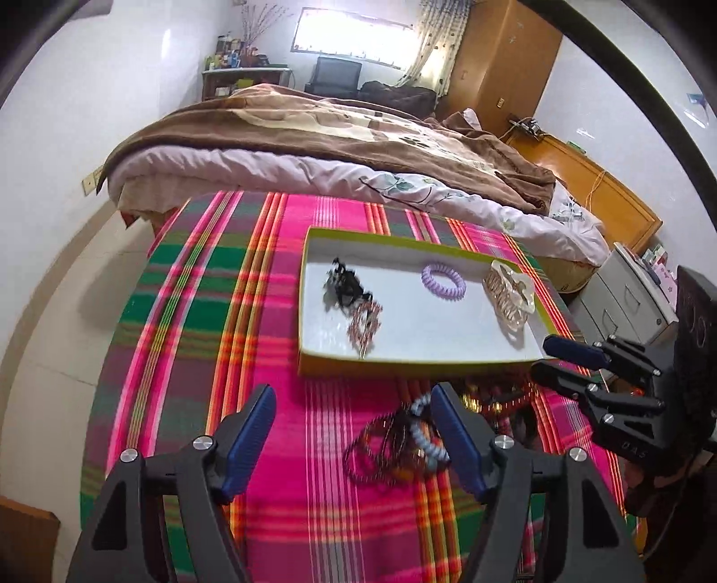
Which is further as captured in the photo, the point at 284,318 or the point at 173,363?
the point at 284,318

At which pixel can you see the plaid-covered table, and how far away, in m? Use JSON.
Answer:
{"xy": [188, 314], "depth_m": 0.207}

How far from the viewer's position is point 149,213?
533 mm

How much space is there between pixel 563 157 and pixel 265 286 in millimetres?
2033

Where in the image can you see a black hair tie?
[343, 287]

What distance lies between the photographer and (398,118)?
1461mm

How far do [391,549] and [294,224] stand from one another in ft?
1.11

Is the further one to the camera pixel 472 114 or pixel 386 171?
pixel 472 114

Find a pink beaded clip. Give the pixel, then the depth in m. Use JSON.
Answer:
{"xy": [364, 324], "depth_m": 0.238}

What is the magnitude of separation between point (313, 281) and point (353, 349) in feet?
0.27

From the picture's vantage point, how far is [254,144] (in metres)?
0.57

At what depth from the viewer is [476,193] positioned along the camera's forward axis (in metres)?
0.76

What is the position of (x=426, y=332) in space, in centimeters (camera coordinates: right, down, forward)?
(6.6, 1.8, 25.1)

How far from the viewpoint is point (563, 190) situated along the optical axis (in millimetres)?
992

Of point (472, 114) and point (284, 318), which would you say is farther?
point (472, 114)

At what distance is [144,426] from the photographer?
0.14 m

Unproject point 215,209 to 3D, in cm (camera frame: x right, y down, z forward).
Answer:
(-18.4, -13.7, 31.0)

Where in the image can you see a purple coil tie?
[444, 280]

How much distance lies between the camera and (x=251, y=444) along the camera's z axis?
0.281 ft

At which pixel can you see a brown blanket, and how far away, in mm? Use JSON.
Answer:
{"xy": [341, 135], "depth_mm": 796}

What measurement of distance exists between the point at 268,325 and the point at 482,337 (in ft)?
0.69

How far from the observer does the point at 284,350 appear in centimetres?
20.9

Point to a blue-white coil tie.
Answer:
(421, 437)
